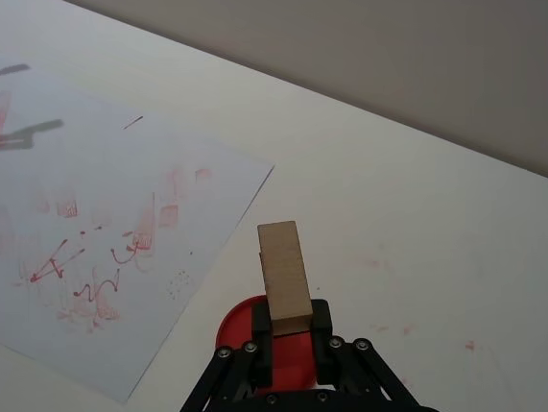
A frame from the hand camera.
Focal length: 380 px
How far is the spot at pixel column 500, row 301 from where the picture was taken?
275 millimeters or so.
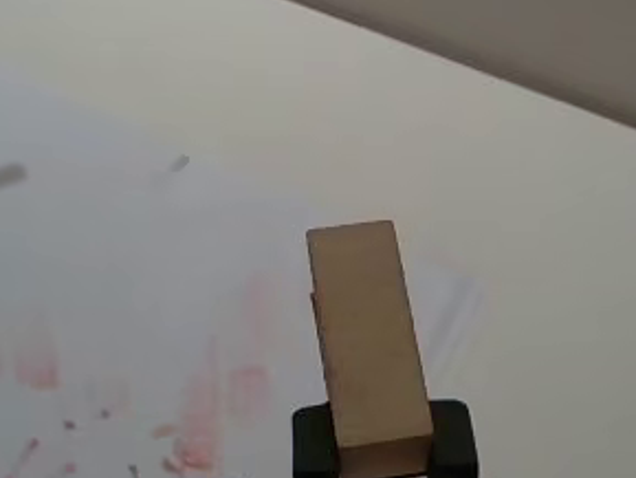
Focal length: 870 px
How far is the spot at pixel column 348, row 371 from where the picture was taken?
164 millimeters or so.
